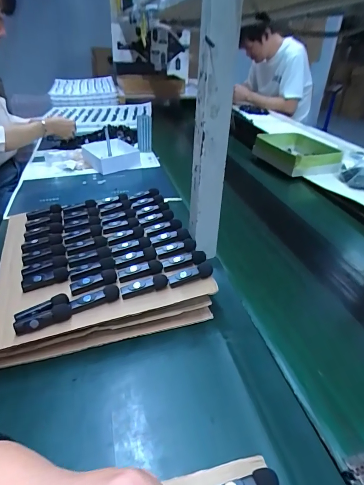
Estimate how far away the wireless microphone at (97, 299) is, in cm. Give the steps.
Edges: (70, 306), (119, 290)
True size parallel to the image plane ≈ 6.7 cm
Size in pixels = √((119 − 70)² + (306 − 290)²) = 52 px
Focal length ≈ 320 px
Depth = focal length × true size ÷ size in pixels = 320 × 6.7 ÷ 52 = 41.2 cm
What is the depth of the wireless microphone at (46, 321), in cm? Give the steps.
Edges: (14, 329), (71, 309)
True size parallel to the image plane ≈ 7.5 cm
Size in pixels = √((71 − 14)² + (329 − 309)²) = 60 px
Depth = focal length × true size ÷ size in pixels = 320 × 7.5 ÷ 60 = 40.0 cm
